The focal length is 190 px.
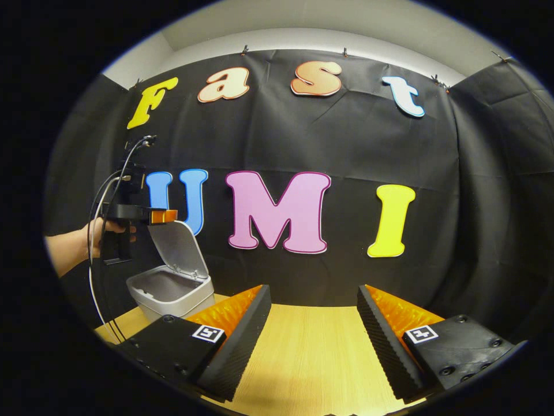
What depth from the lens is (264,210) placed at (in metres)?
0.602

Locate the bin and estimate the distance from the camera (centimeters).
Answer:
(172, 289), 46.6 centimeters

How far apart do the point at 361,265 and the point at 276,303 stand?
0.409m

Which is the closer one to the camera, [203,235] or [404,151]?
[404,151]

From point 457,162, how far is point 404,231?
47.6 centimetres

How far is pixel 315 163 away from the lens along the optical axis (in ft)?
1.867

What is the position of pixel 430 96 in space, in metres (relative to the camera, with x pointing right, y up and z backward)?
(0.713, 0.656, -0.494)

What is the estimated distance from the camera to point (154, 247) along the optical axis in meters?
0.673

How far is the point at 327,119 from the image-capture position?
22.21 inches

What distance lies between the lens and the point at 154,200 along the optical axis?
64.1 centimetres

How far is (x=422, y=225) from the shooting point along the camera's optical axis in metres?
0.533

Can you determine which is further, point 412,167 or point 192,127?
point 192,127

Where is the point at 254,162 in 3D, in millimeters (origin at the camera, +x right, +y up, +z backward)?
(-78, 172, -602)

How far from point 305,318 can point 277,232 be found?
1.352 feet

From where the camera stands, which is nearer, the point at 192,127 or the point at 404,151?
the point at 404,151

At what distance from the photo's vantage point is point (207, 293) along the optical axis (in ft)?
1.338

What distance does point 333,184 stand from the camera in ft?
1.844

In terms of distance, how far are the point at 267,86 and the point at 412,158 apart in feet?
2.175

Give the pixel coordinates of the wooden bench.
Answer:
[307, 358]
